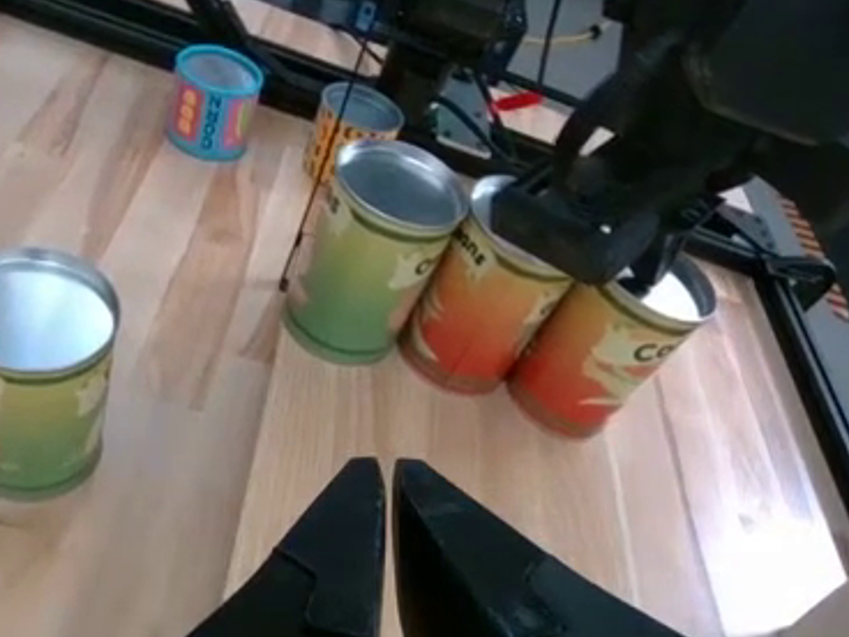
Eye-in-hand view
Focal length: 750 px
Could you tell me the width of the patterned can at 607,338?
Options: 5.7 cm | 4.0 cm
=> 5.7 cm
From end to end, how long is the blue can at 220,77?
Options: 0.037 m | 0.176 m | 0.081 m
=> 0.081 m
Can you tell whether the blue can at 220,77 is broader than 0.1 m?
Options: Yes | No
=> No
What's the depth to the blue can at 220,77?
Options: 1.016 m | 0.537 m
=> 0.537 m
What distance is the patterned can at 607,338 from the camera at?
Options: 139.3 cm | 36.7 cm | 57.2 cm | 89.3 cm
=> 36.7 cm
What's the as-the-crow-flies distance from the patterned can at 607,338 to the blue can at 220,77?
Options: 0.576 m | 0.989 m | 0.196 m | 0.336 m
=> 0.336 m
